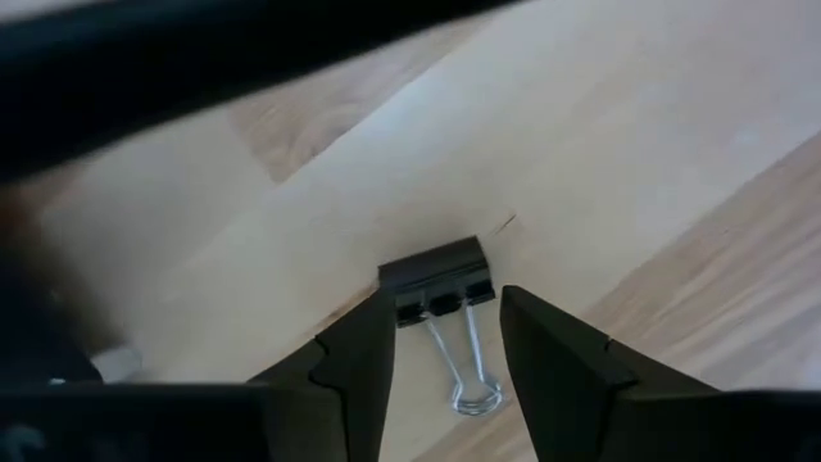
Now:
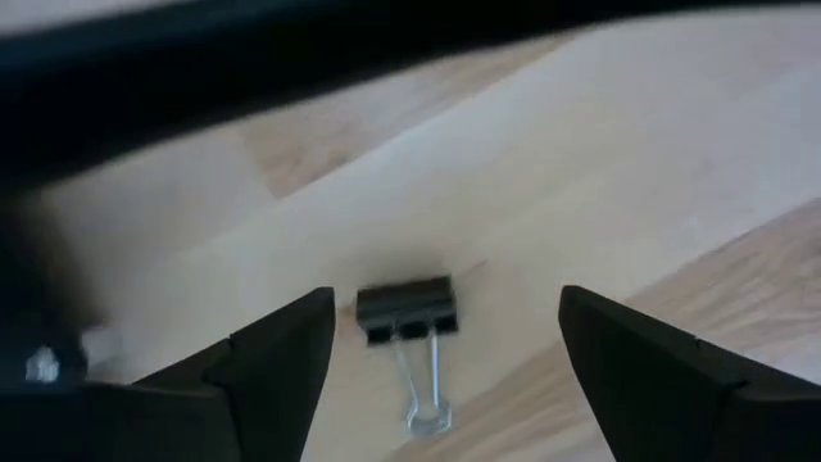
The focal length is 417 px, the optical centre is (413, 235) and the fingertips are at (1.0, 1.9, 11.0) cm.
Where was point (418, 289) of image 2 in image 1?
[443, 258]
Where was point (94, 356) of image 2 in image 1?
[107, 377]
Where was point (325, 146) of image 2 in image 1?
[320, 119]
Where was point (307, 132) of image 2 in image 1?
[298, 107]
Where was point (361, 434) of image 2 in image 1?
[404, 422]
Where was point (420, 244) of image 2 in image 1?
[439, 208]
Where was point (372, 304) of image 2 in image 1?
[396, 281]
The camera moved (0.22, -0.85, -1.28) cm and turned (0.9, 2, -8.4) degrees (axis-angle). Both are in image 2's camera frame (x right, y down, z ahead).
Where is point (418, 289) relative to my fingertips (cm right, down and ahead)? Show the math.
Match in image 1: (443, 258)
Lens distortion: small
Without the rotation = (443, 258) rotated by (-0.9, -2, 8.4) degrees = (424, 268)
Disparity in y = 268 - 289 = -21 px
Pixels from centre = 268 - 235 = 33 px
Depth = (focal length * move down - pixels from centre * move ahead) / disparity = (417 * (-0.85) - 33 * (-1.28)) / (-21) = (-354.45 - (-42.24)) / (-21) = -312.21 / (-21) = 14.9 cm
Right of the camera = (x - centre x) * depth / focal length = (418 - 413) * 14.9 / 417 = 0.2 cm
Down from the camera = (y - centre y) * depth / focal length = (289 - 235) * 14.9 / 417 = 1.9 cm
Offset = (right, down, depth) - fingertips = (0.2, 1.9, 14.9) - (1.0, 1.9, 11.0) = (-0.8, 0.0, 3.9) cm
Would closing now pinch that exact spot? no
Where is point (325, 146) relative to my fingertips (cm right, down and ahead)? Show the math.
Match in image 1: (320, 119)
Lens distortion: small
Without the rotation = (320, 119) rotated by (-0.9, -2, 8.4) degrees = (323, 112)
Disparity in y = 112 - 146 = -34 px
Pixels from centre = 112 - 235 = -123 px
Depth = (focal length * move down - pixels from centre * move ahead) / disparity = (417 * (-0.85) - (-123) * (-1.28)) / (-34) = (-354.45 - 157.44) / (-34) = -511.89 / (-34) = 15.1 cm
Right of the camera = (x - centre x) * depth / focal length = (325 - 413) * 15.1 / 417 = -3.2 cm
Down from the camera = (y - centre y) * depth / focal length = (146 - 235) * 15.1 / 417 = -3.2 cm
Offset = (right, down, depth) - fingertips = (-3.2, -3.2, 15.1) - (1.0, 1.9, 11.0) = (-4.2, -5.1, 4.1) cm
Would closing now pinch that exact spot? no
